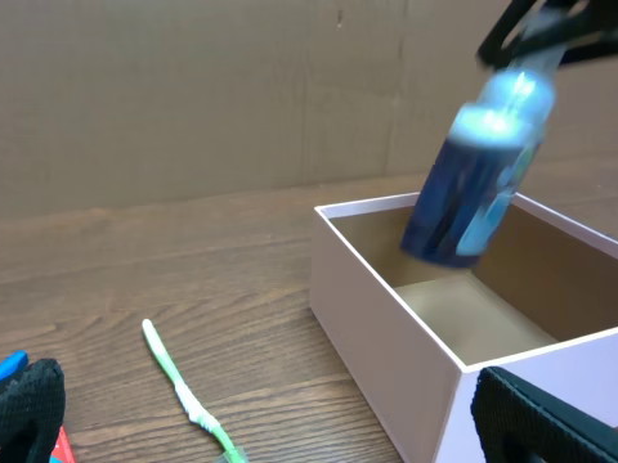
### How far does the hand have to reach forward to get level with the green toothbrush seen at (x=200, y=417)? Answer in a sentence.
Along where the gripper points, the separation between its tips and the green toothbrush seen at (x=200, y=417) is 12.3 cm.

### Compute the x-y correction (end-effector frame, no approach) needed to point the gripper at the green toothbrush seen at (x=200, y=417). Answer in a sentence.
The end effector points straight at the green toothbrush seen at (x=200, y=417) after shifting 4.7 cm to the left and 15.9 cm down.

